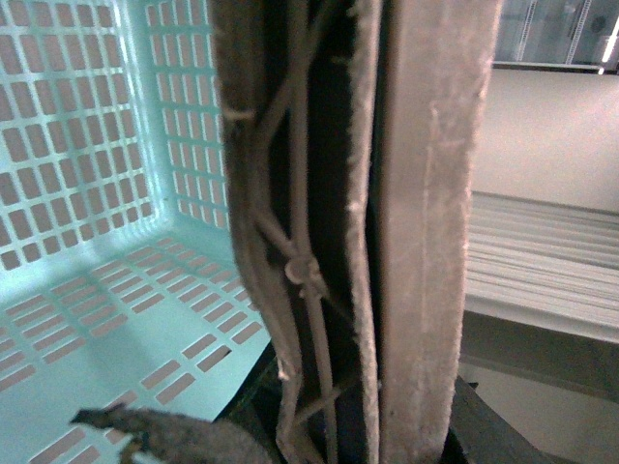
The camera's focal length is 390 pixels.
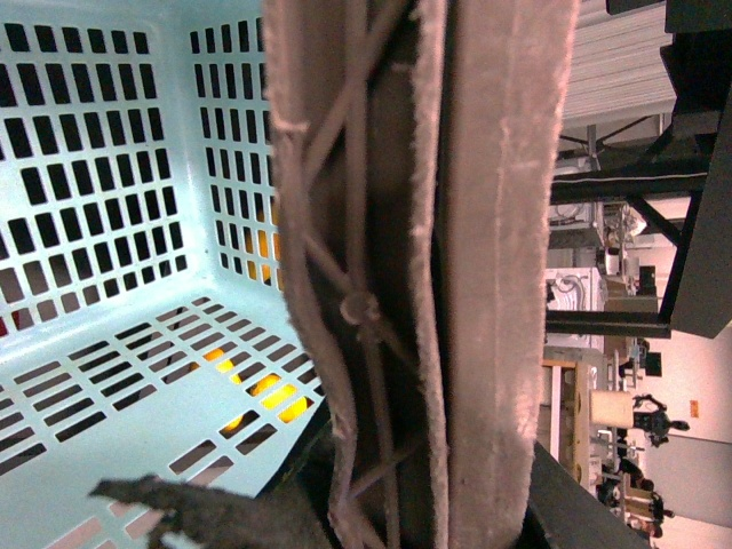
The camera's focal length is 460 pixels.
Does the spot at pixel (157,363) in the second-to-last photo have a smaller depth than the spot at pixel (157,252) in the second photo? yes
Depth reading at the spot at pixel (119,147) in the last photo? 294 millimeters
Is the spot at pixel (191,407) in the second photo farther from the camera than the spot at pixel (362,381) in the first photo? yes
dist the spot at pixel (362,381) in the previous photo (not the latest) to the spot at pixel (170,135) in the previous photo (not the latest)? 306 millimeters
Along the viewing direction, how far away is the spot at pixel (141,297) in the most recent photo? 338 millimeters
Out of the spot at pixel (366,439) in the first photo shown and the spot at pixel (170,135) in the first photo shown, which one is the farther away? the spot at pixel (170,135) in the first photo shown
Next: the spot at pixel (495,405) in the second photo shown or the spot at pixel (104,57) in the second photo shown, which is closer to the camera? the spot at pixel (495,405) in the second photo shown
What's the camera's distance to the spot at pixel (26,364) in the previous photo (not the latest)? 238 millimeters
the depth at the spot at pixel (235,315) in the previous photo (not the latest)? 276 millimeters
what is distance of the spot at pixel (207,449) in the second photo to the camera 244 millimeters
